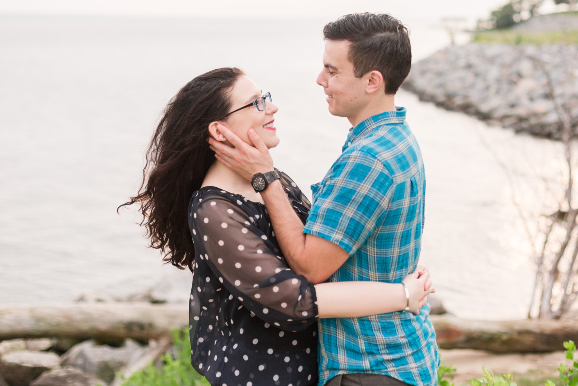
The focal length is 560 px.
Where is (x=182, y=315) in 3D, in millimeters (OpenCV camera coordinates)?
(-977, 1122, 5133)

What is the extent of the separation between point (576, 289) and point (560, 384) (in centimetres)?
314

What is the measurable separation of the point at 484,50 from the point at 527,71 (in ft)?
22.2

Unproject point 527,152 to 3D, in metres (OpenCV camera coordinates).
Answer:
(6.09, -1.03, 14.19)

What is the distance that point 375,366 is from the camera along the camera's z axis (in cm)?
189

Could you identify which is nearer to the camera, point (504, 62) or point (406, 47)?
point (406, 47)

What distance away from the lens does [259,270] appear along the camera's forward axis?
184 centimetres

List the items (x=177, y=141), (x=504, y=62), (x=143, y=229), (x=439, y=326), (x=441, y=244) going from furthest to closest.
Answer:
(x=504, y=62), (x=143, y=229), (x=441, y=244), (x=439, y=326), (x=177, y=141)

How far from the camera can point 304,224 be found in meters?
2.11

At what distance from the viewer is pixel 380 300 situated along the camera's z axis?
6.17 ft

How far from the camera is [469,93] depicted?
22.3 m

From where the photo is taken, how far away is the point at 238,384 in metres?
1.97

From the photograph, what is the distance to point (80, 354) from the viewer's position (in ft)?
17.5

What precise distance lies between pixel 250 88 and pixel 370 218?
74cm

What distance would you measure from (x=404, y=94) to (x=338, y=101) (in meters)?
25.3

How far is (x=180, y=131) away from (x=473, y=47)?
30759mm

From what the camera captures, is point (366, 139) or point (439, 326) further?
point (439, 326)

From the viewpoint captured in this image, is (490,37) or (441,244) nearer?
(441,244)

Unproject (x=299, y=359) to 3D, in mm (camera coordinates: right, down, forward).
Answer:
(38, 611, 2057)

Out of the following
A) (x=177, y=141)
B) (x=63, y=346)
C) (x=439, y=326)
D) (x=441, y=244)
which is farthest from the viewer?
(x=441, y=244)

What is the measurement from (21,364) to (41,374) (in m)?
0.20

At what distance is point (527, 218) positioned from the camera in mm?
9277

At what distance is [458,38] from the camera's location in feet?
176
